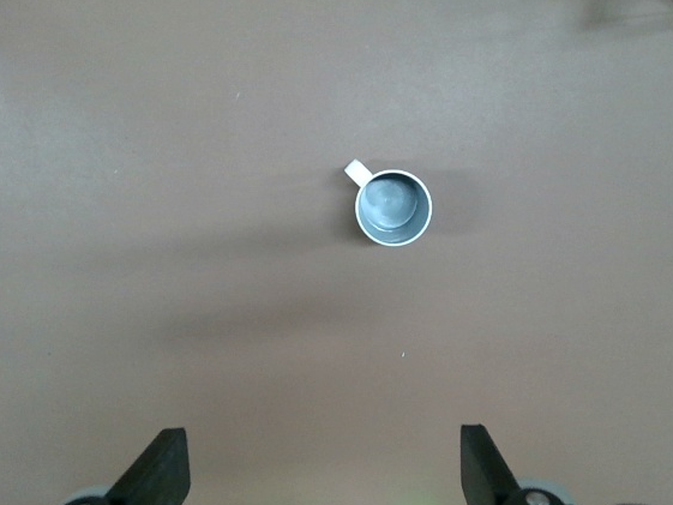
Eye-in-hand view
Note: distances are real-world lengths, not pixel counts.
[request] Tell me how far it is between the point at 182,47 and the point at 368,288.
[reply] 37.6 cm.
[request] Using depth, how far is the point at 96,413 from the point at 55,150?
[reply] 37.3 cm.
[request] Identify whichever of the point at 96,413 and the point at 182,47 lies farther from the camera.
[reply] The point at 96,413.
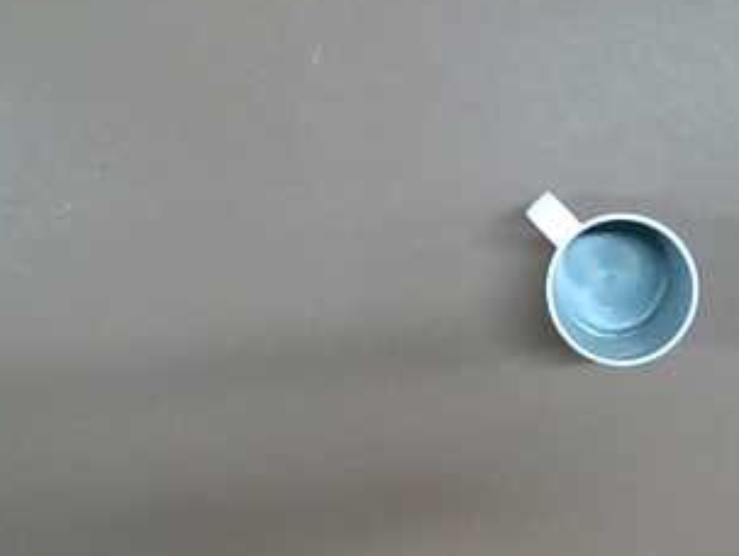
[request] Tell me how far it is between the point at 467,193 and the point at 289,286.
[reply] 13.1 cm.
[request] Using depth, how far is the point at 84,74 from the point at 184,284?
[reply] 14.2 cm.
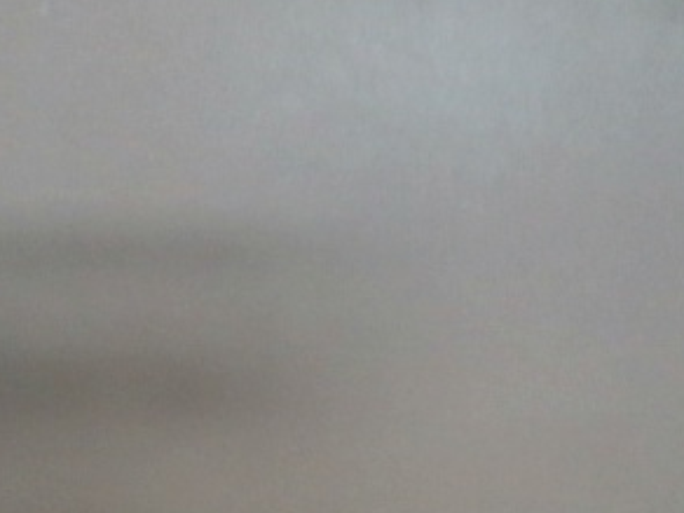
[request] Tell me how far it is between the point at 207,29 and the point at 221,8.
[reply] 1.6 cm.
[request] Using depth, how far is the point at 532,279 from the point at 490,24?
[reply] 16.6 cm.
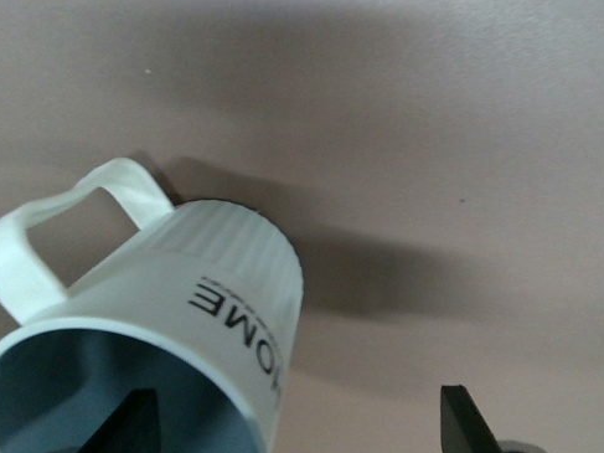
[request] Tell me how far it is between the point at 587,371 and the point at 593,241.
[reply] 6.7 cm.
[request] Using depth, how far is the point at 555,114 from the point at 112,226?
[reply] 19.1 cm.
